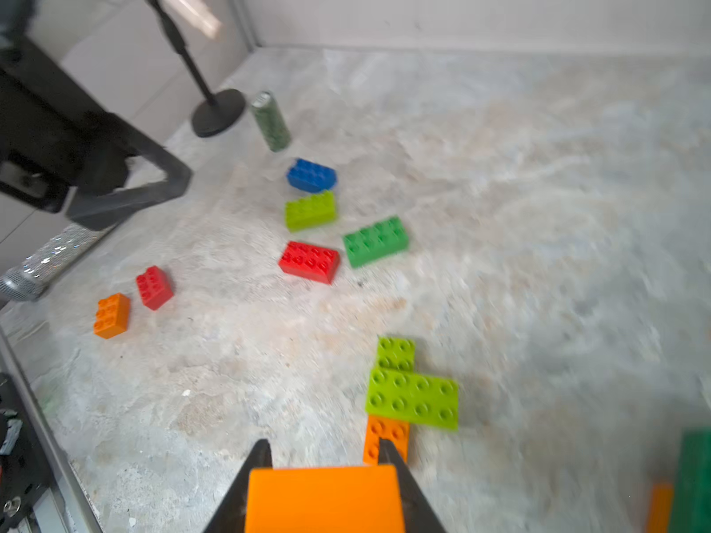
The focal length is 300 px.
Compute the depth of the orange brick @ x=324, y=501 in camera coordinates.
Answer: 6.5 cm or so.
Which object has the greater depth, the point at x=621, y=82 or the point at x=99, y=468?
Answer: I think the point at x=621, y=82.
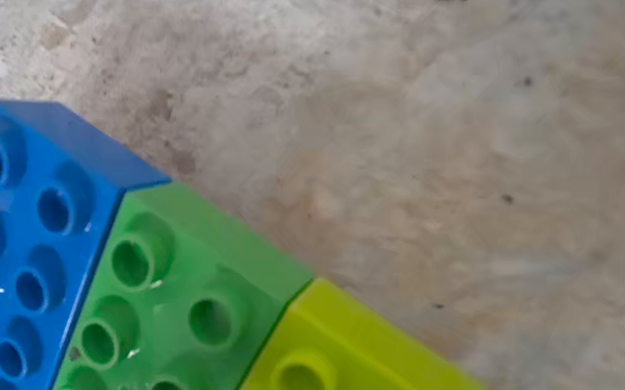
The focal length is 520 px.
Compute the depth of the point at x=590, y=121 in camera coordinates.
Answer: 10.4 cm or so.
